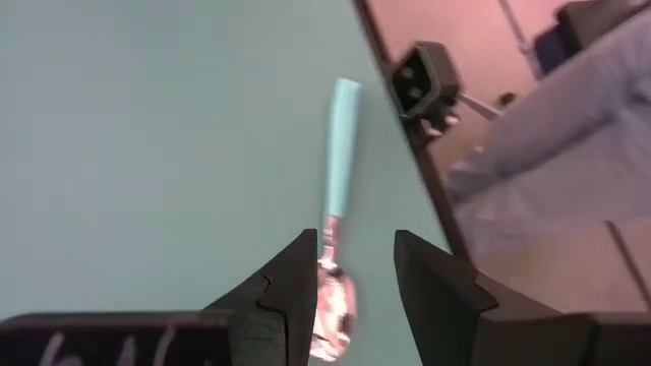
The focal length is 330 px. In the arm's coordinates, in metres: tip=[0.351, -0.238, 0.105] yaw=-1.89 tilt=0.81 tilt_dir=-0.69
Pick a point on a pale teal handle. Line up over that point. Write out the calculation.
Pale teal handle: pixel (342, 128)
Where the gripper would land: (283, 279)
Offset right in the image ~ 0.035 m
Offset up in the image ~ 0.107 m
Image right, in the arm's axes = (cos(yaw), sin(yaw)) = (cos(-1.89), sin(-1.89)) = (-0.314, -0.949)
Image up, in the arm's axes = (-sin(yaw), cos(yaw)) = (0.949, -0.314)
Move = offset right * image right + offset up * image up = 0.035 * (-0.314, -0.949) + 0.107 * (0.949, -0.314) = (0.091, -0.067) m
New position = tip + move = (0.351, -0.238) + (0.091, -0.067) = (0.442, -0.305) m
Distance to move = sqrt(0.091**2 + (-0.067)**2) = 0.113 m
Lined up already (within 0.02 m)? 0.113 >= 0.02, so no
